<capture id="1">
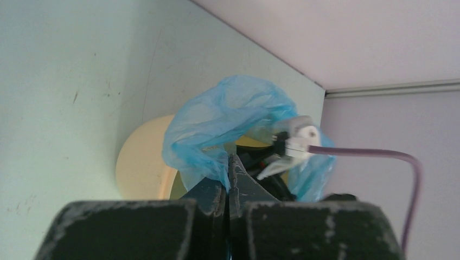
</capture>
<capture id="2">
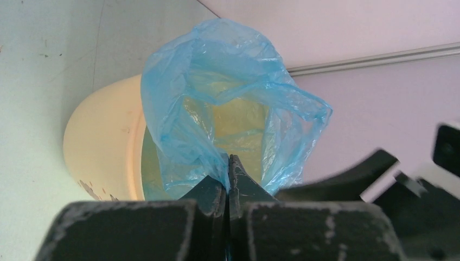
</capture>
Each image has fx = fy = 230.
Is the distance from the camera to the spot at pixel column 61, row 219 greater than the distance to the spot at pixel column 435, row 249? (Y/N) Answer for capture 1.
N

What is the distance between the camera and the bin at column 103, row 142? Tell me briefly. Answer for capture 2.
0.24m from the camera.

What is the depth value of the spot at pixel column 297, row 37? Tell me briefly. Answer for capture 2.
I'd say 0.70m.

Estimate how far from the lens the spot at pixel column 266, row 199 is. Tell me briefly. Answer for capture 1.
Roughly 0.08m from the viewpoint.

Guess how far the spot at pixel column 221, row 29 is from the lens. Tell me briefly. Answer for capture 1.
0.57m from the camera.

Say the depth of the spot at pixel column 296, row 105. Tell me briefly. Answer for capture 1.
About 0.79m.

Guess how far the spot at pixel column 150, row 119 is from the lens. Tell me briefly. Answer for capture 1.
Approximately 0.46m.

